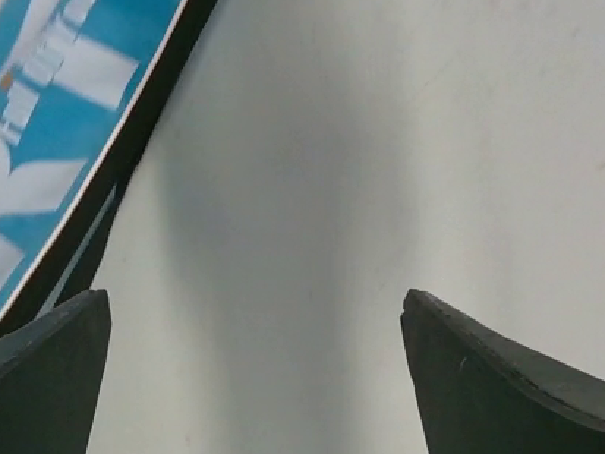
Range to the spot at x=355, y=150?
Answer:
31.9 cm
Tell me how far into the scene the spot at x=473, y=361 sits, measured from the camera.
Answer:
10.4 cm
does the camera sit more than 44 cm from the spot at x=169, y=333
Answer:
nope
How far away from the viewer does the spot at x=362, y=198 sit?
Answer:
31.7 cm
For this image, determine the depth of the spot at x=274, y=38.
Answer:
33.1 cm
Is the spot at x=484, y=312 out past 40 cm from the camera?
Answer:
nope
